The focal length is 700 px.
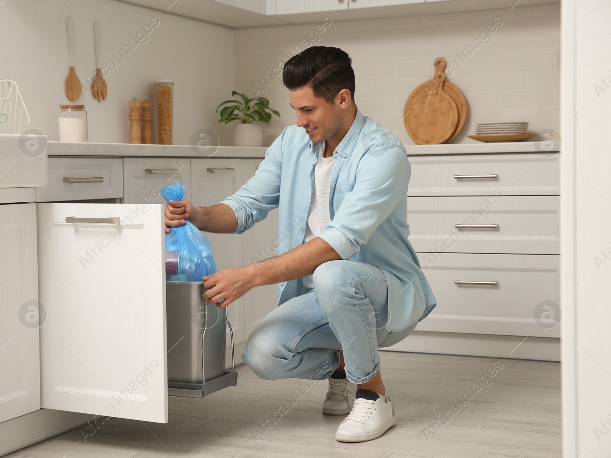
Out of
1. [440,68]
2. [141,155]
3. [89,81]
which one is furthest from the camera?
[440,68]

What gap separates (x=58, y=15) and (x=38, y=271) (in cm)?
125

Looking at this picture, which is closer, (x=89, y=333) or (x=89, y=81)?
(x=89, y=333)

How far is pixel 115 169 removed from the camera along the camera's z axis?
2.18 metres

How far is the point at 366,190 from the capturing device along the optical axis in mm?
1841

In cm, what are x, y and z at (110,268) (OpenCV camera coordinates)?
(-49, 10, 176)

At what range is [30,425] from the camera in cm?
188

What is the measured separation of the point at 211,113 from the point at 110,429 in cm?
198

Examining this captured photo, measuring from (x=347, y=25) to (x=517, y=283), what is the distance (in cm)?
158

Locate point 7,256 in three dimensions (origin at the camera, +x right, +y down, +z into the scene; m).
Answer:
(-0.76, 0.07, 1.79)

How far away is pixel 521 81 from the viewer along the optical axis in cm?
328

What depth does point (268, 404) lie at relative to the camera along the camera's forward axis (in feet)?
7.48

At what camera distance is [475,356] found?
9.81ft

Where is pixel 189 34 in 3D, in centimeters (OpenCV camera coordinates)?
(-57, -96, 347)

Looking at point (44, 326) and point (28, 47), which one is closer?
point (44, 326)

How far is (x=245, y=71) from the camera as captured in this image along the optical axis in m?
3.84

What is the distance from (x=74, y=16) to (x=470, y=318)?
2.02 meters

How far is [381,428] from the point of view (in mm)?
1955

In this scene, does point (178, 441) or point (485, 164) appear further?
point (485, 164)

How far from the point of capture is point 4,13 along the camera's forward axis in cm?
245

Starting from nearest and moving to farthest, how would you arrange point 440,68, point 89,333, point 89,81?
point 89,333, point 89,81, point 440,68

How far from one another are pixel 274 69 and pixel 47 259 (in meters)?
2.17

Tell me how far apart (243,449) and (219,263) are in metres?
0.92
